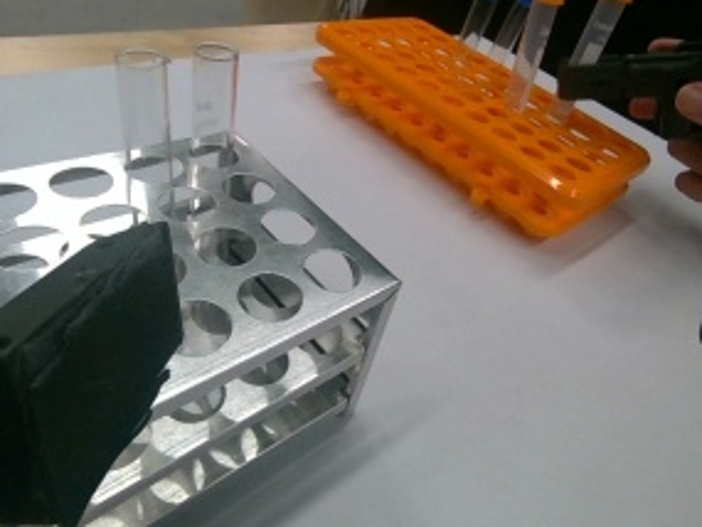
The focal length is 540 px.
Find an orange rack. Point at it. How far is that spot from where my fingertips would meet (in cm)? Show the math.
Where the fingertips would meet: pixel (431, 241), depth ~ 11.2 cm
Orange rack: pixel (538, 168), depth ~ 31.6 cm
Ahead = object depth - fingertip depth = 31.6 - 11.2 = 20.4 cm
Right of the fingertips ~ 8.1 cm
Down from the fingertips ~ -3.9 cm
Total distance = sqrt(ahead**2 + right**2 + down**2) = sqrt(20.4**2 + 8.1**2 + (-3.9)**2) = 22.3 cm
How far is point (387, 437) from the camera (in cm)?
21.2
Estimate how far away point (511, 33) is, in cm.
39.0
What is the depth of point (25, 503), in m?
0.059
